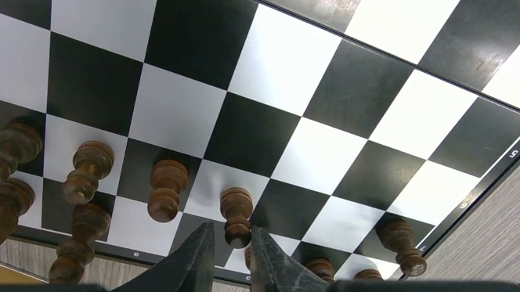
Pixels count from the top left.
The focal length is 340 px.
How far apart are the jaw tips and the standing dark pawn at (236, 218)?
Estimated at 10 millimeters.
